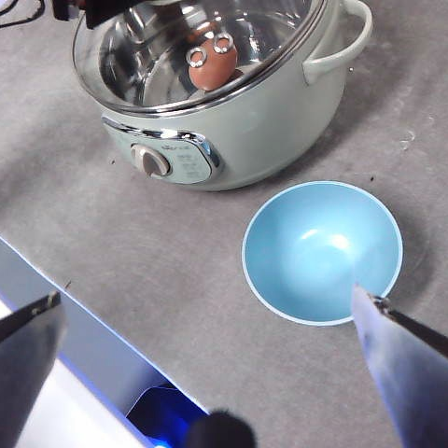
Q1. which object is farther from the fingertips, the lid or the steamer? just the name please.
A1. The lid.

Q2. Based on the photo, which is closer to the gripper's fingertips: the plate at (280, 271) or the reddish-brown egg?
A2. The plate.

